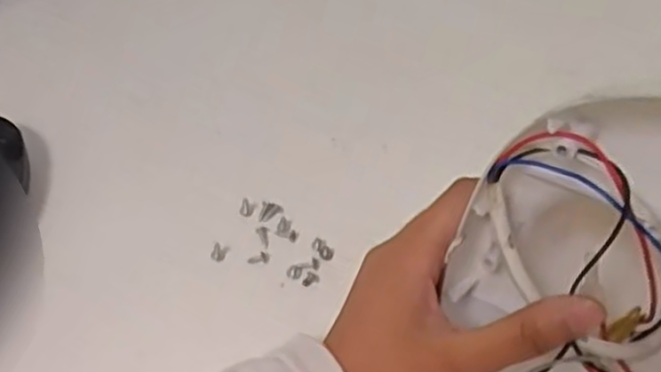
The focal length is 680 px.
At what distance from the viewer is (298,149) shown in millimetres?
456

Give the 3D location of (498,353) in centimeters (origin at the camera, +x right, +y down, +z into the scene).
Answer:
(6.0, 6.3, 26.6)

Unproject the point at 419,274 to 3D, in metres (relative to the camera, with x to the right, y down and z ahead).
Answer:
(0.033, 0.036, 0.281)

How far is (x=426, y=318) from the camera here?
0.916 ft

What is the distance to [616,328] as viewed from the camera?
28.9 centimetres

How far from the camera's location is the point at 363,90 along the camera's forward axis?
50.0 cm

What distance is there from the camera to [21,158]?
0.412m

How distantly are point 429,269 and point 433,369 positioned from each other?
4.0cm

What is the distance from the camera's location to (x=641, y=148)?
0.852 ft

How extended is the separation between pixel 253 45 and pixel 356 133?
11.5cm

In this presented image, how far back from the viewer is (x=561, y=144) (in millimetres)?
248

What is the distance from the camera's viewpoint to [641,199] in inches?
10.42

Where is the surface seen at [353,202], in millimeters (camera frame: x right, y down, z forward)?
(11, 11, 429)

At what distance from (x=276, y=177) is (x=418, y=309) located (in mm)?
183

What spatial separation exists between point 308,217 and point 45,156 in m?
0.179

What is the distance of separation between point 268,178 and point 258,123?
50 millimetres

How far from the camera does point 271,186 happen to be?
1.415 feet

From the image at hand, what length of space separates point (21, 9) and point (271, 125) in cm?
25.0
